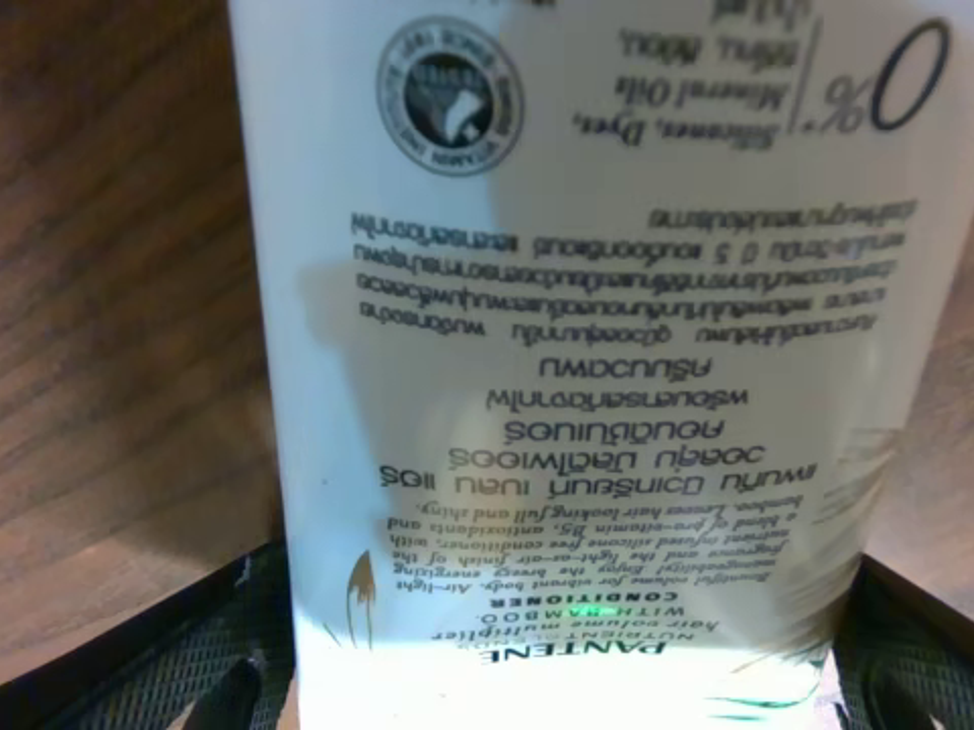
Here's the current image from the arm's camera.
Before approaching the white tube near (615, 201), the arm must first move 0.005 m to the right and 0.062 m up.
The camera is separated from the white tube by 0.049 m.
